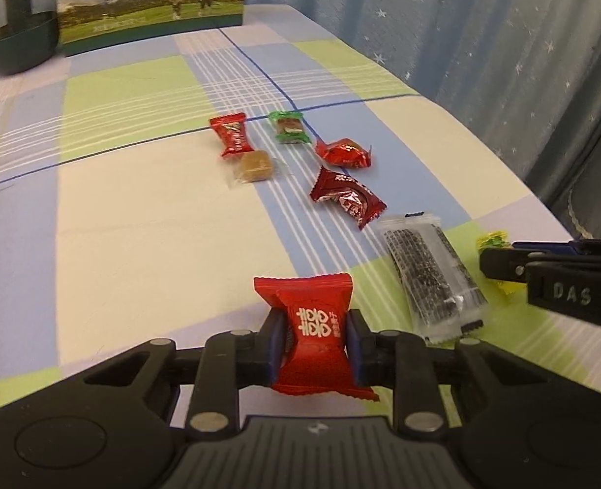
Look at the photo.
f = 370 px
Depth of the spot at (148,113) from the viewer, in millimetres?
304 mm
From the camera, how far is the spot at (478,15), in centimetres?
71.4 cm
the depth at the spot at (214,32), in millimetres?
452 mm
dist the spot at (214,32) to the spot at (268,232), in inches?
15.0 in
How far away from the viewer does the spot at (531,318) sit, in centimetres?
20.9 cm
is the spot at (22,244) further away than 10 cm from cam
Yes
